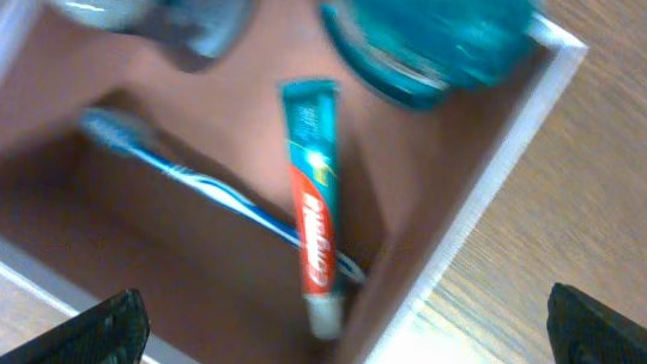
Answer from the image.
Q: Compute the depth of point (596, 315) in camera coordinates. I need it in mm. No need to be exact. Number only.
A: 71
Q: Looking at this photo, what's the depth of point (527, 117) (mm)? No need to be exact. Number only.
A: 141
Q: dist point (92, 121) to point (403, 71) (mm)? No need to be exact. Number only.
A: 177
Q: Camera-to-point (437, 193) range (mm)? No need to be exact. Number only.
A: 204
